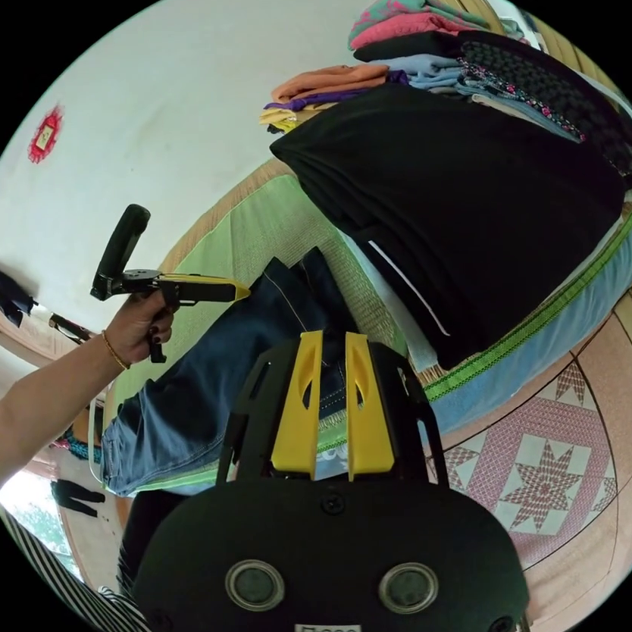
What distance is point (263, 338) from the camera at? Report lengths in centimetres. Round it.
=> Around 42cm
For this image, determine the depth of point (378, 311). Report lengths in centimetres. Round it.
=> Around 34cm
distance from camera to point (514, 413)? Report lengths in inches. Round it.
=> Around 28in
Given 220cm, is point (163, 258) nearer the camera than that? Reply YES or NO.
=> YES
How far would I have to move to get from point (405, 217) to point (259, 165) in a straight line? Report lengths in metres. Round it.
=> Around 1.36m
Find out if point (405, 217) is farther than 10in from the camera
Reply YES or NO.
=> NO
